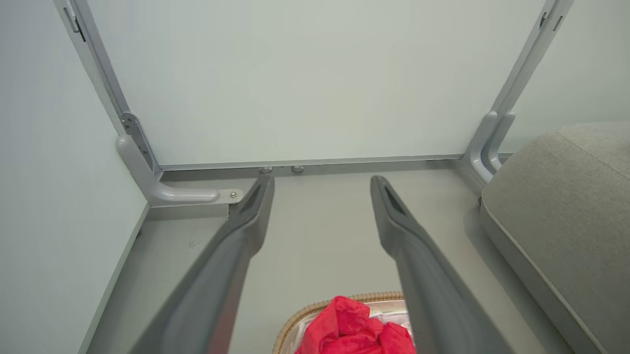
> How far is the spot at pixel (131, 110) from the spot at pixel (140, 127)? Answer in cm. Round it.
4 centimeters
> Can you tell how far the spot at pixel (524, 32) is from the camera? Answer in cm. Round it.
56 centimeters
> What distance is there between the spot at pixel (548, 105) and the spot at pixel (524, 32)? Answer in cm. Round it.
30 centimeters
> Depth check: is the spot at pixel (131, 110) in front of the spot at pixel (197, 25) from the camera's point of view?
no
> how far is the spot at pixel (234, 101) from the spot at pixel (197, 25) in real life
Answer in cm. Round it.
16 centimeters
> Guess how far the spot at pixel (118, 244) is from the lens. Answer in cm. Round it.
43 centimeters
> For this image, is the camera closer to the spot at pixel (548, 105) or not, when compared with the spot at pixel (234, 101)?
no
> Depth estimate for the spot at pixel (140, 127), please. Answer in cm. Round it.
56 centimeters
